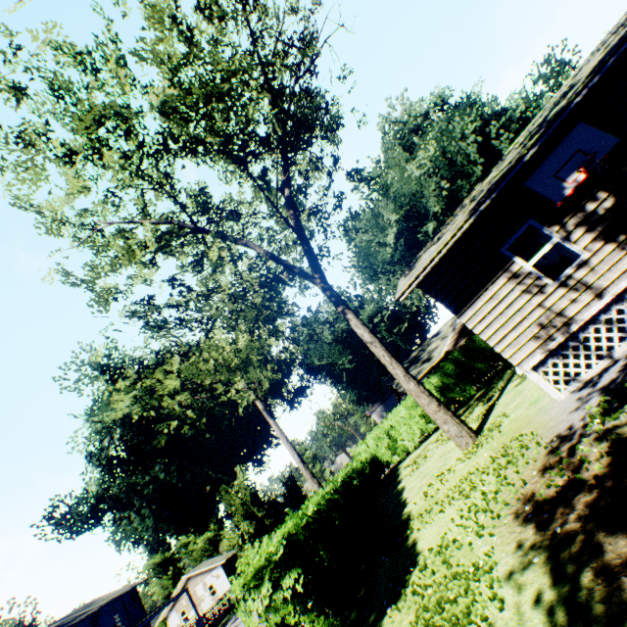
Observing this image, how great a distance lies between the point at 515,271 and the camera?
8344 mm

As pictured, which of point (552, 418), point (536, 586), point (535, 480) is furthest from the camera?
point (552, 418)

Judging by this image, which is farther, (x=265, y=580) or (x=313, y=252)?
(x=313, y=252)

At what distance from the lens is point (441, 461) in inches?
497

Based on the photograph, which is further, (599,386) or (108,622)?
(108,622)

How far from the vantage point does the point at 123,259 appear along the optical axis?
14695 millimetres

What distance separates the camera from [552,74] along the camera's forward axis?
2984cm

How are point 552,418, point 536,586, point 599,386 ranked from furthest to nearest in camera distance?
point 552,418
point 599,386
point 536,586

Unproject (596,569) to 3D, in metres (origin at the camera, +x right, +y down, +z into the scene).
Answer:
(2.80, 2.53, 3.10)

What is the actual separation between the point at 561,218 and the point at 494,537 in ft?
24.3

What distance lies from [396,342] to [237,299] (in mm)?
47507

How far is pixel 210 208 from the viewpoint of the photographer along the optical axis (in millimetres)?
15266

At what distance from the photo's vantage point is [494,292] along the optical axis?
28.2 ft

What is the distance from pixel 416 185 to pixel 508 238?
23885 mm

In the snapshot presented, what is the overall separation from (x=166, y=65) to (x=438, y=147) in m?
22.4

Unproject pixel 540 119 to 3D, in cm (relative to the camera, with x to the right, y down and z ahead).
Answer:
(734, -630, 1015)

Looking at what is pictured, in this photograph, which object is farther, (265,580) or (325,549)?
(325,549)

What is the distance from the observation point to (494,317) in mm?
8578

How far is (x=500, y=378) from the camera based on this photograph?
18.5m

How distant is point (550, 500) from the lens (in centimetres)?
467

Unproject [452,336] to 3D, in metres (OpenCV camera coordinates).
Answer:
(11.95, 1.99, 27.03)

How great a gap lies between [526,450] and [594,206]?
5997 mm

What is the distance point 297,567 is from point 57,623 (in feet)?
135
